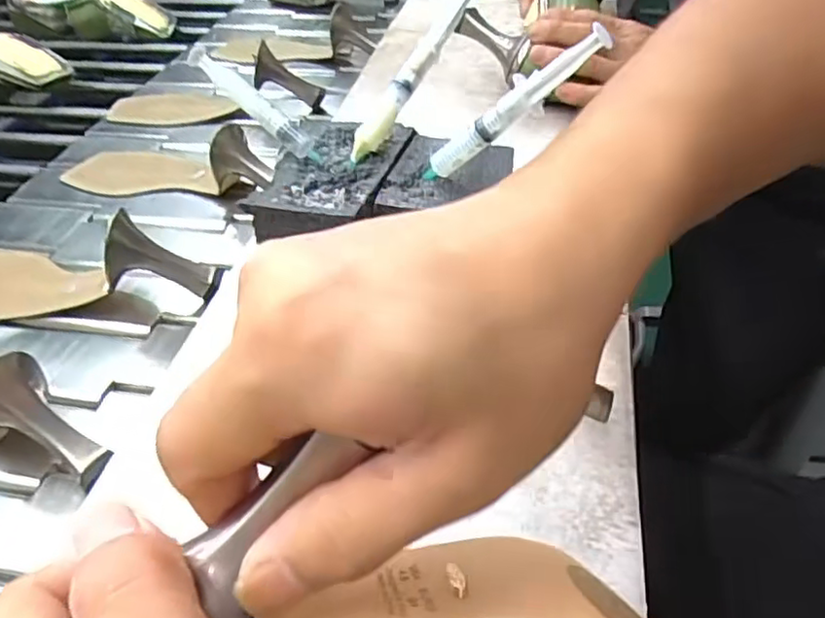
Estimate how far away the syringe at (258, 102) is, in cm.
46.0
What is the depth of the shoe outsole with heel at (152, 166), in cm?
58.5
